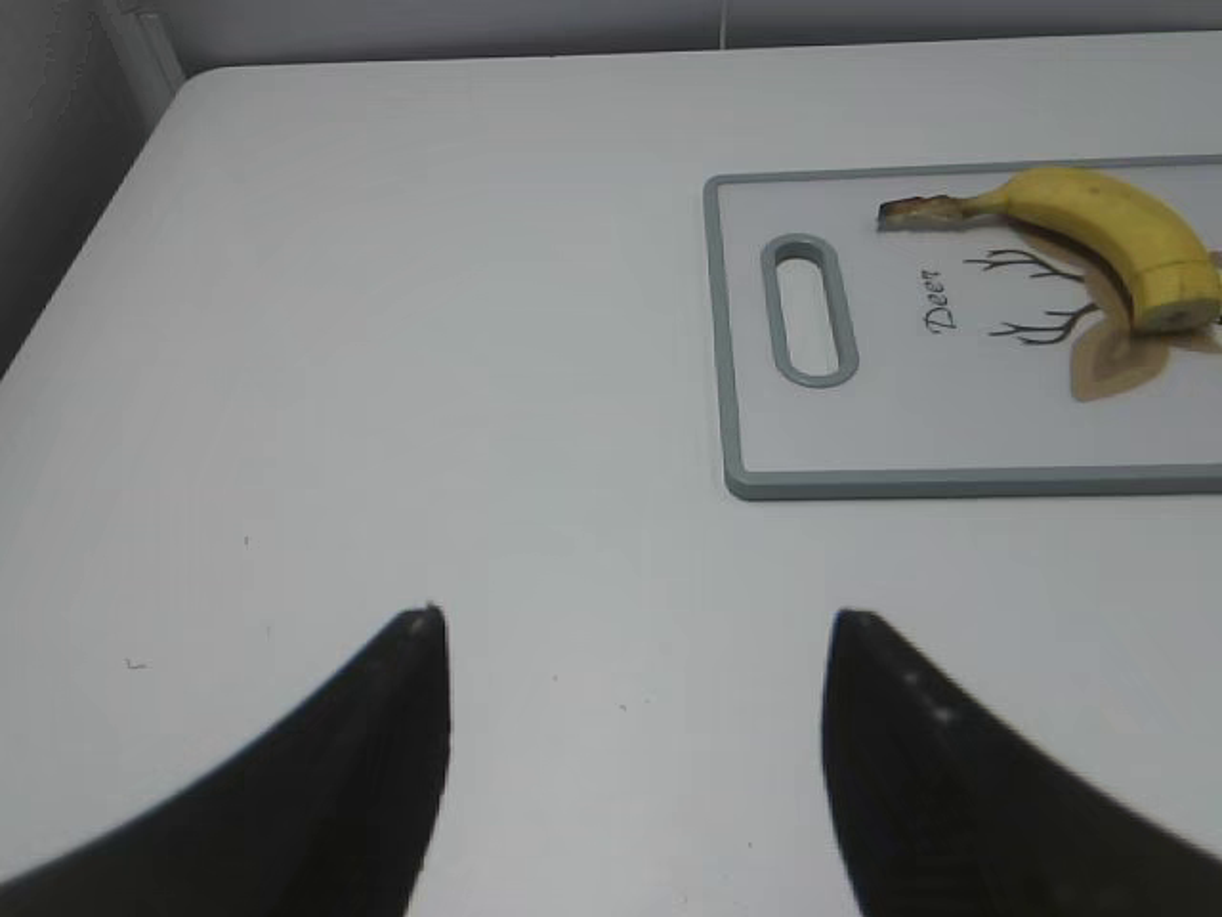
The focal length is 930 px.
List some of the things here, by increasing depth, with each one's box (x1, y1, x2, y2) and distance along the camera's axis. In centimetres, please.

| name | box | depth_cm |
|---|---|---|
| yellow banana | [878, 166, 1222, 332] | 43.0 |
| gray cutting board | [705, 157, 1222, 499] | 44.2 |

